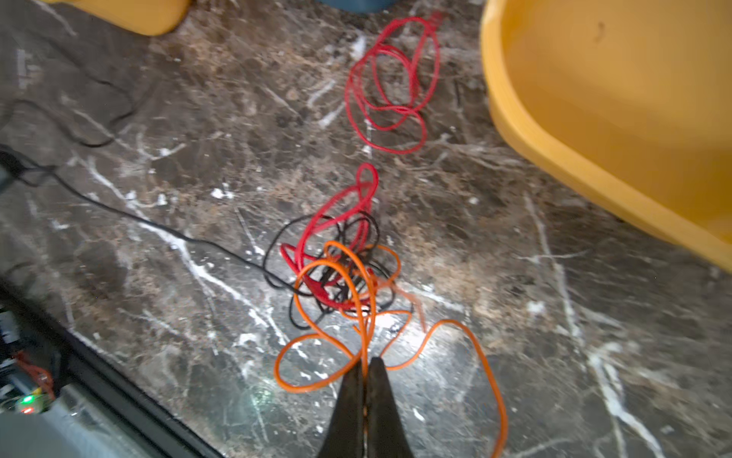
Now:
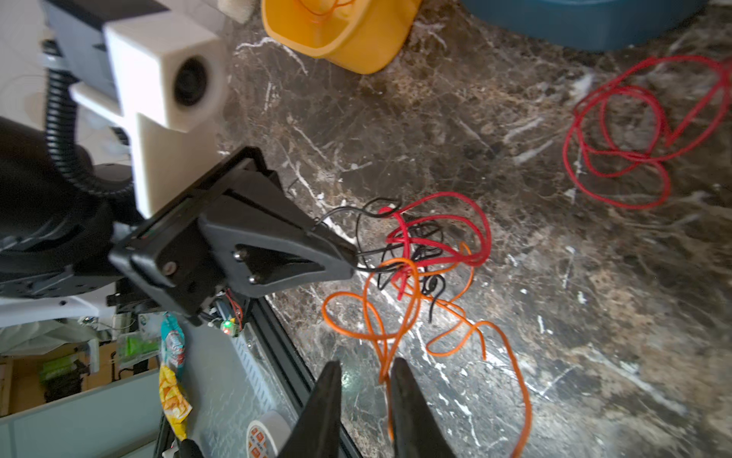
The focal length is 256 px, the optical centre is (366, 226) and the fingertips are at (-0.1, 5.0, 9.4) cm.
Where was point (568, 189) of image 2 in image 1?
[364, 146]
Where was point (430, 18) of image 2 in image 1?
out of view
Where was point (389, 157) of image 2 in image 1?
[203, 136]
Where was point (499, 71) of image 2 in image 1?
[291, 34]
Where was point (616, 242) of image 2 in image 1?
[404, 186]
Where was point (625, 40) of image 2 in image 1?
[380, 5]
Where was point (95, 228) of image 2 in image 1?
out of view
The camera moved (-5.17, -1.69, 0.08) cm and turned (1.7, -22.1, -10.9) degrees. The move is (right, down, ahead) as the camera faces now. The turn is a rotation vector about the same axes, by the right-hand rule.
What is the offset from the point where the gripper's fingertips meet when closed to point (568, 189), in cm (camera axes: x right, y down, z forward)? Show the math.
In image 1: (364, 146)
Lens distortion: small
Corrected for the turn = (364, 146) rotated by (-1.7, 22.1, 10.9) degrees = (483, 159)
Parallax in x = 483 − 568 = -85 px
Pixels from centre = 483 − 366 = 117 px
Depth = (focal length × move right − pixels from centre × move ahead) ÷ parallax = (256 × (-5.17) − 117 × 0.08) ÷ (-85) = (-1323.52 − 9.36) ÷ (-85) = -1332.88 ÷ (-85) = 15.7 cm
Right of the camera ≈ 12.4 cm
Down from the camera ≈ -2.1 cm
From the fingertips = (right, down, depth) − fingertips = (12.4, -2.1, 15.7) − (-0.1, 5.0, 9.4) = (12.5, -7.1, 6.3) cm
Would closing now pinch that exact spot? no
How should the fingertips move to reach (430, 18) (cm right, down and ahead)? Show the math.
In image 1: out of view, so can't triangulate
Depth ≈ 21.3 cm
Right of the camera ≈ 5.3 cm
Down from the camera ≈ -16.2 cm
From the fingertips = (right, down, depth) − fingertips = (5.3, -16.2, 21.3) − (-0.1, 5.0, 9.4) = (5.4, -21.2, 11.9) cm
Would closing now pinch that exact spot? no
